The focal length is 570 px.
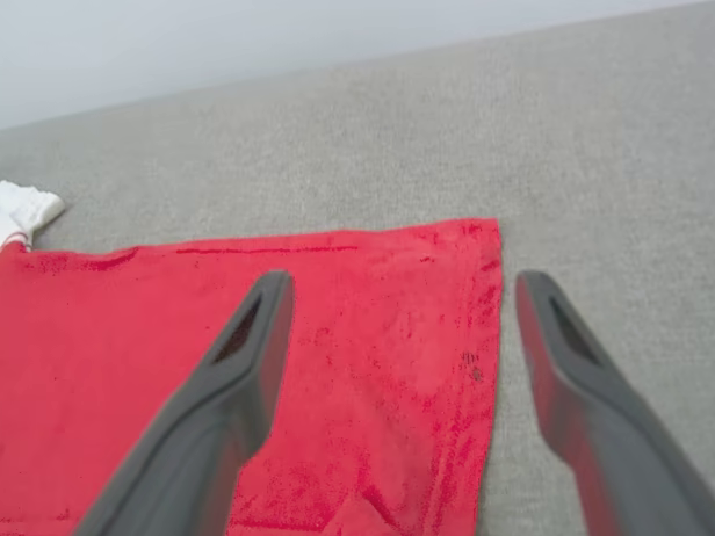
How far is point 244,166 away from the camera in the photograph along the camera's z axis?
0.38 m

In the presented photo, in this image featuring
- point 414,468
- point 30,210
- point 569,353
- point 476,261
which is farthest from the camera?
point 30,210

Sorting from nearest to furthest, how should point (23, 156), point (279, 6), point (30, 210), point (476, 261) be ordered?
point (476, 261) → point (30, 210) → point (23, 156) → point (279, 6)

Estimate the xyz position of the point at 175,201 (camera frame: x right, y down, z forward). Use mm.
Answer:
(-114, -43, 369)

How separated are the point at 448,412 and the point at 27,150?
0.45 m

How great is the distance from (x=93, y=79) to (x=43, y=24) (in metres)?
0.08

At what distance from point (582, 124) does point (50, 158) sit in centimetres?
40.6

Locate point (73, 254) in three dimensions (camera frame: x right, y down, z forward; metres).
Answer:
(-0.167, -0.008, 0.347)

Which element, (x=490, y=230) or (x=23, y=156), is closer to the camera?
(x=490, y=230)

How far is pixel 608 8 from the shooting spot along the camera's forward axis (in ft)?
1.88

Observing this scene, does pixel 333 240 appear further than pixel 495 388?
Yes

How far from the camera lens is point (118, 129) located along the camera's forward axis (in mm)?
479

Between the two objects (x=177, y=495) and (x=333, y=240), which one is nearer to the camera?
(x=177, y=495)

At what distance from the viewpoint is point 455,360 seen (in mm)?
236

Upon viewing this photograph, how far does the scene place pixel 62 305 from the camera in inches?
12.71

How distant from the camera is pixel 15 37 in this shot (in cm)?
69.0

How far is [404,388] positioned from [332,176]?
0.502ft

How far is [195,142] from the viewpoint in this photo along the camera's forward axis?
419mm

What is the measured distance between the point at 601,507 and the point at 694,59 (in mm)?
366

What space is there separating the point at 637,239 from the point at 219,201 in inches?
9.36

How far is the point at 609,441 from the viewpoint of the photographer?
0.235ft

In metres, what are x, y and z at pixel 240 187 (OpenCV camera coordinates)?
(-0.072, -0.051, 0.360)

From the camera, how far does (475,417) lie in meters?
0.22
